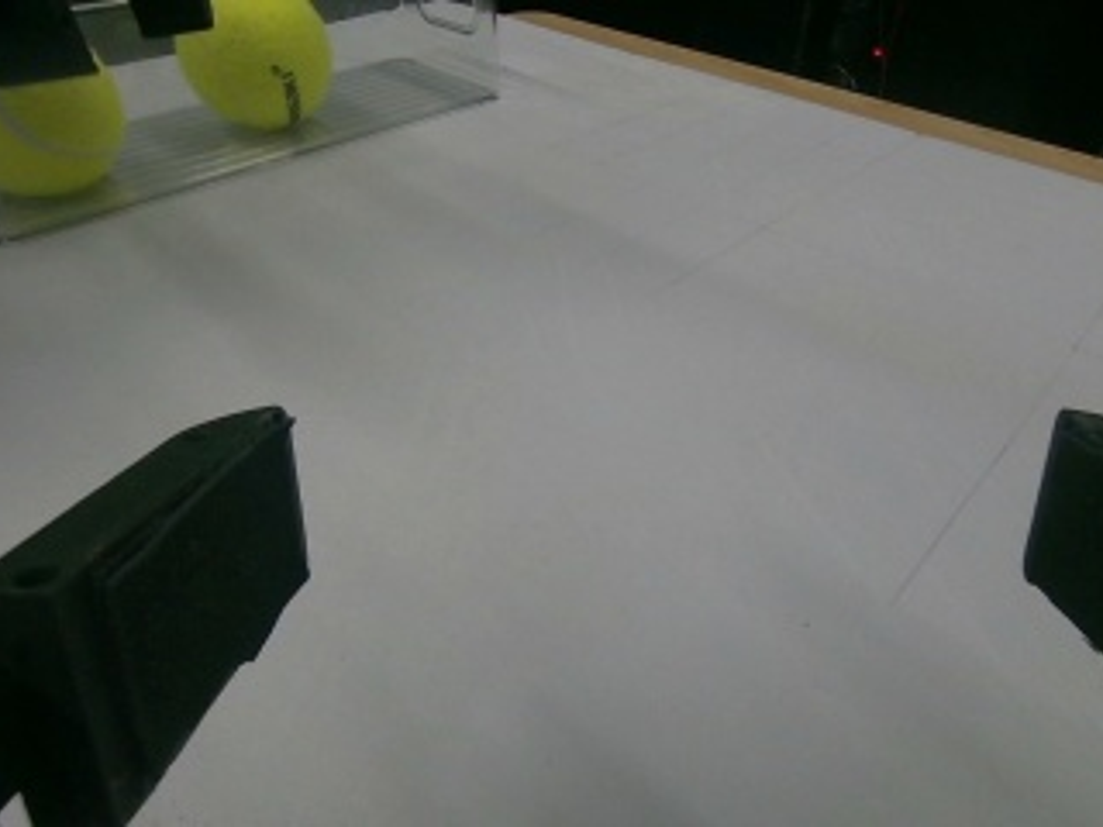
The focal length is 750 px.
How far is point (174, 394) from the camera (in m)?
0.211
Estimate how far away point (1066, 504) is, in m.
0.085
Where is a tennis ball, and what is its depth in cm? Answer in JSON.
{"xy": [256, 60], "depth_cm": 31.4}
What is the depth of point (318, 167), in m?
0.330
